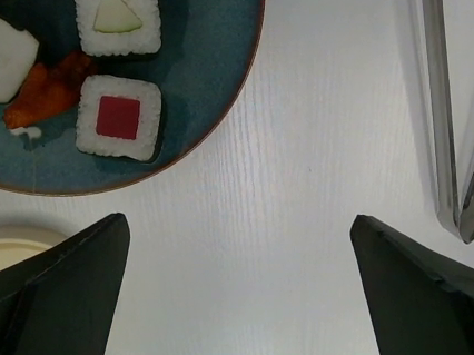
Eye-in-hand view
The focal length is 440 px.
With respect to the orange scrap, the plate located at (x=208, y=32) is positioned to the right in the frame.
The plate located at (x=208, y=32) is the target; the vertical direction the orange scrap needs to travel in the image is up.
